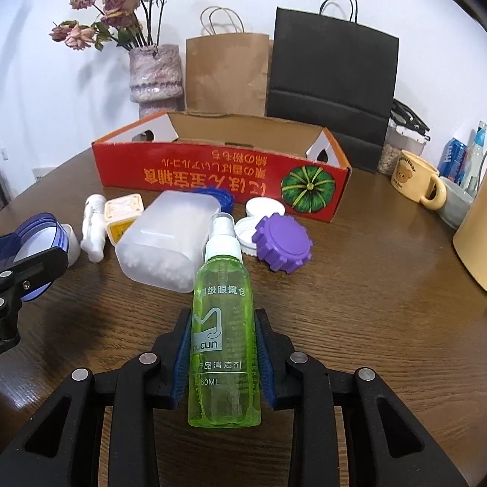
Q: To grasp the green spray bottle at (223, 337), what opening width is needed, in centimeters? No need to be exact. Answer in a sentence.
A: Edge to edge, the green spray bottle at (223, 337) spans 3 cm.
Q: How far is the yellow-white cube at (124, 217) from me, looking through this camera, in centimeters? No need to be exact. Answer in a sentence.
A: From the lens, the yellow-white cube at (124, 217) is about 19 cm away.
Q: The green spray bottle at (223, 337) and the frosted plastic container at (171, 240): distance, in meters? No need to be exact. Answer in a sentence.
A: Going straight from the green spray bottle at (223, 337) to the frosted plastic container at (171, 240) covers 0.08 m.
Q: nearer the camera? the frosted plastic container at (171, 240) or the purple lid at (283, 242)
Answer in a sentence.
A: Of the frosted plastic container at (171, 240) and the purple lid at (283, 242), nearest the camera position is the frosted plastic container.
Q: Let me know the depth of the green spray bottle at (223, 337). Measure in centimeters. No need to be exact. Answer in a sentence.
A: Relative to the camera, the green spray bottle at (223, 337) sits at a depth of 9 cm.
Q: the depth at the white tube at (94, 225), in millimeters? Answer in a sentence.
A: The white tube at (94, 225) appears at a camera distance of 192 mm.
